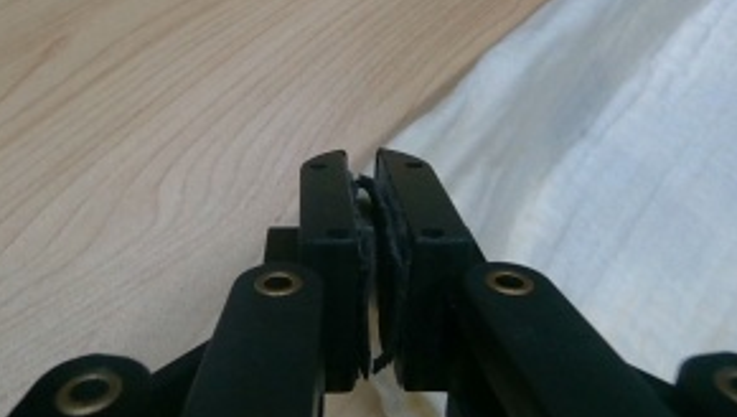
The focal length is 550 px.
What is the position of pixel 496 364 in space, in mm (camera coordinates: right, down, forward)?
(15, 18, 67)

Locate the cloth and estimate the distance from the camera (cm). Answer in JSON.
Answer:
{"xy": [662, 156], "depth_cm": 20.0}

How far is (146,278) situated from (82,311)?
19 mm

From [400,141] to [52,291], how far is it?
4.57 inches

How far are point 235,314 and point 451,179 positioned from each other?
0.406 ft

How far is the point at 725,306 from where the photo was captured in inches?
6.93

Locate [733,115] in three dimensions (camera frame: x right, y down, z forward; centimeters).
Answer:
(13.4, -3.4, 21.4)

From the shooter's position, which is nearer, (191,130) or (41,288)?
(41,288)

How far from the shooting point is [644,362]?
6.47 inches

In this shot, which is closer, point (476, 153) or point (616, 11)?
point (476, 153)

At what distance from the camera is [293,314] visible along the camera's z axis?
0.070 metres

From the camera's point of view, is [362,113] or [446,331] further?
[362,113]

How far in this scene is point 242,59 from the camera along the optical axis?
0.637 feet

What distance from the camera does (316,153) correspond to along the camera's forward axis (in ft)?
0.593

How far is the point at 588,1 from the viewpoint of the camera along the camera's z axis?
0.234 meters

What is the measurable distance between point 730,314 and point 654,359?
0.031m

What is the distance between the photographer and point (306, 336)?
6.6 centimetres

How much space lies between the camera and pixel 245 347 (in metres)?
0.064
